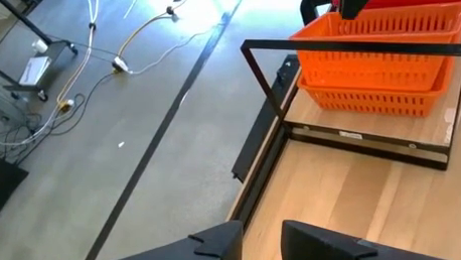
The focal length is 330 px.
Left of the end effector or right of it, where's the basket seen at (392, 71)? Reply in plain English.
For the basket seen at (392, 71), it's right.
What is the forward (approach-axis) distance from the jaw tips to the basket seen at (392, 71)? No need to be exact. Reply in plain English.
The basket seen at (392, 71) is 280 mm ahead.
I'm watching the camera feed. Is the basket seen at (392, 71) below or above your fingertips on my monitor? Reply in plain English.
In the photo, the basket seen at (392, 71) is above the fingertips.
